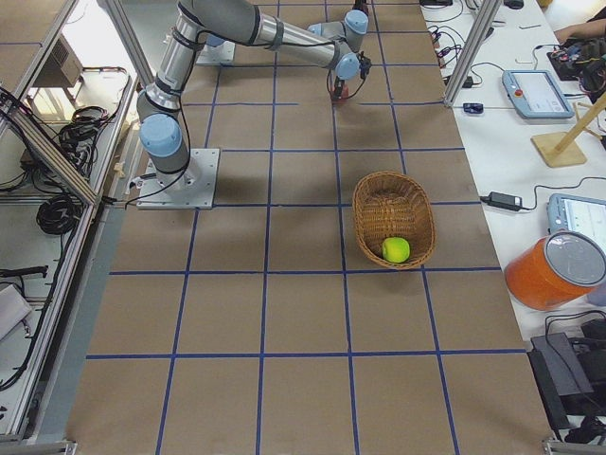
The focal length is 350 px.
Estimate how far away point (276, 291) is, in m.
1.032
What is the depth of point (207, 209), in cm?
117.9
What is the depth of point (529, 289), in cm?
101.2
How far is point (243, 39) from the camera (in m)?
0.857
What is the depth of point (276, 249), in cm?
110.1
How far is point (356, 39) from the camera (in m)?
1.127
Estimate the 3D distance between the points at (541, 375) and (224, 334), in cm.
84.5
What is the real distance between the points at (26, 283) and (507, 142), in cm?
230.5
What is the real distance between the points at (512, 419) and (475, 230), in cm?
53.0
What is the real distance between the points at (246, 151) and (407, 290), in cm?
74.7
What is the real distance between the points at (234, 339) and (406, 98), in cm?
114.3
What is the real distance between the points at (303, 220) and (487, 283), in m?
0.588
